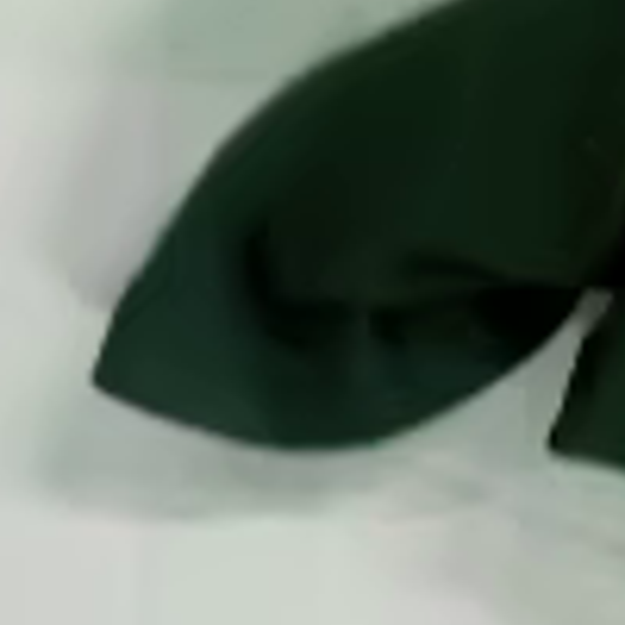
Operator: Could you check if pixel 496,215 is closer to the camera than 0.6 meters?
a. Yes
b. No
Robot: a.
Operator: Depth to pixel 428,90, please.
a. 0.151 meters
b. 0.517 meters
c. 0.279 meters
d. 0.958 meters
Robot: c.
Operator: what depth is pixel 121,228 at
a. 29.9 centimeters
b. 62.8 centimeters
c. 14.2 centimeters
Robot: a.
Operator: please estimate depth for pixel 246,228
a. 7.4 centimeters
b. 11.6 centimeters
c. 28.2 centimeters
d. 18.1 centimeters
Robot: c.
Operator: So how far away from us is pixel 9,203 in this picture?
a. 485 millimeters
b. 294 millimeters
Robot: b.
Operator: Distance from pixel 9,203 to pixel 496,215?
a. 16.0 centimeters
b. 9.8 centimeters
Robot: b.
